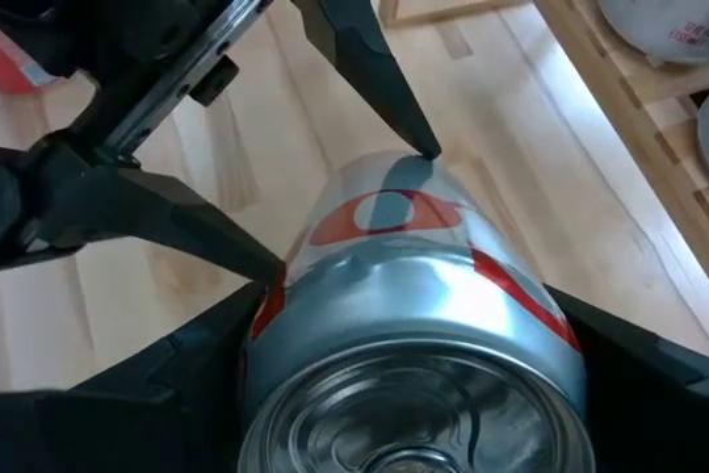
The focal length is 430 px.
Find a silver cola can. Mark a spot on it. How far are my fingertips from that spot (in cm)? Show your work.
Where the fingertips would meet: at (408, 305), depth: about 10.9 cm
Silver cola can: at (415, 375), depth: about 6.4 cm
Forward = object depth - fingertip depth = 6.4 - 10.9 = -4.5 cm
Right of the fingertips: about -0.3 cm
Down from the fingertips: about 0.3 cm
Distance = sqrt(forward^2 + right^2 + down^2) = sqrt((-4.5)^2 + (-0.3)^2 + 0.3^2) = 4.5 cm
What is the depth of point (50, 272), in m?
0.28
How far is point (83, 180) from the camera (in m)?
0.12
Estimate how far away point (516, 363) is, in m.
0.06
